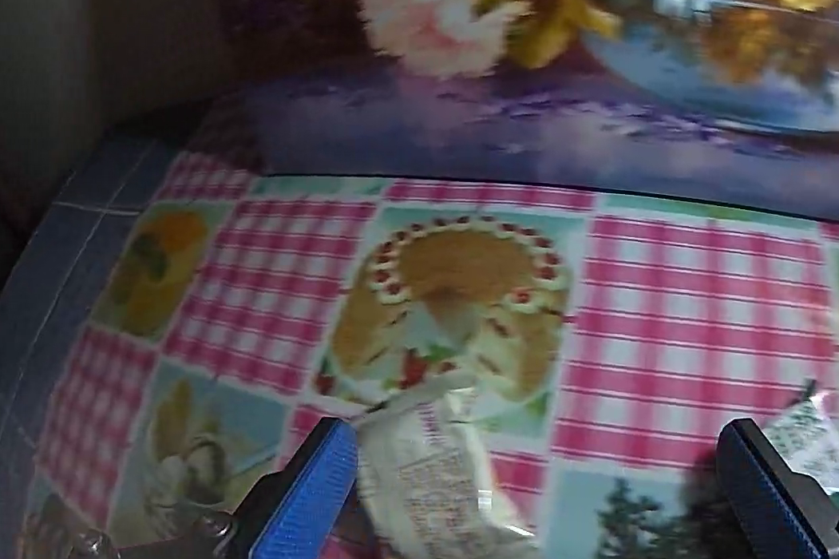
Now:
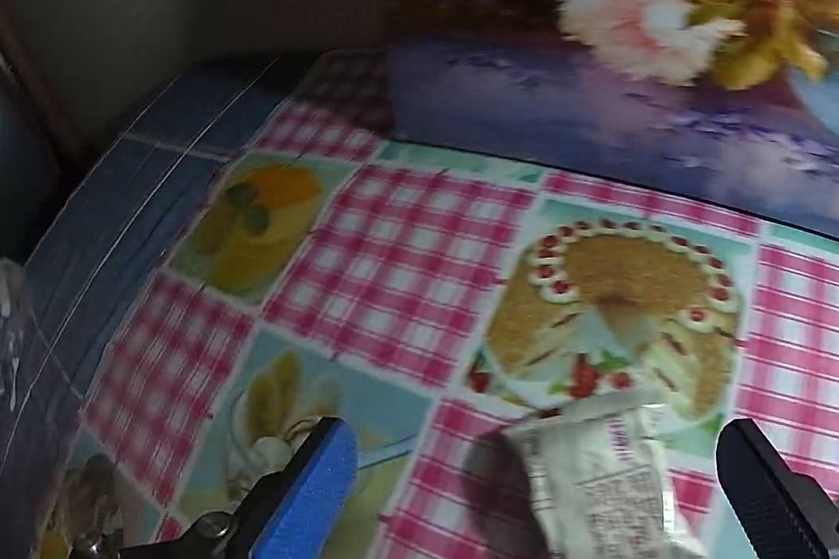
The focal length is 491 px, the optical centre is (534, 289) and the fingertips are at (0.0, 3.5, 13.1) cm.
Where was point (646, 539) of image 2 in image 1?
[462, 521]
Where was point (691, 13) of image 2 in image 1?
[478, 4]
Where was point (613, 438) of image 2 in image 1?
[424, 425]
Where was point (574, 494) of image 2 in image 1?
[395, 480]
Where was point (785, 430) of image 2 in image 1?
[620, 402]
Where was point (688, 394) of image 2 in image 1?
[512, 375]
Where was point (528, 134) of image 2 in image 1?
[366, 150]
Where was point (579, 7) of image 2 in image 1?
[382, 22]
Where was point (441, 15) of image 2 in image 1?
[276, 54]
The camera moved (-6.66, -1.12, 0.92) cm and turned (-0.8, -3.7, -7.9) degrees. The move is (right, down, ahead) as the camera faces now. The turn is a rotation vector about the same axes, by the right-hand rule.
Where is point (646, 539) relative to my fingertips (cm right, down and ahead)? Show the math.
In image 1: (462, 521)
Lens distortion: too large to triangulate
Estimated depth ~ 15.6 cm
Right of the camera ~ 4.0 cm
Down from the camera ~ 8.9 cm
From the fingertips = (right, down, depth) - fingertips = (4.0, 8.9, 15.6) - (0.0, 3.5, 13.1) = (4.0, 5.4, 2.5) cm
Between the fingers? no
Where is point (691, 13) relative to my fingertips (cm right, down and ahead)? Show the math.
In image 1: (478, 4)
Lens distortion: too large to triangulate
Estimated depth ~ 19.1 cm
Right of the camera ~ 7.2 cm
Down from the camera ~ -12.7 cm
From the fingertips = (right, down, depth) - fingertips = (7.2, -12.7, 19.1) - (0.0, 3.5, 13.1) = (7.2, -16.2, 6.0) cm
Between the fingers? no
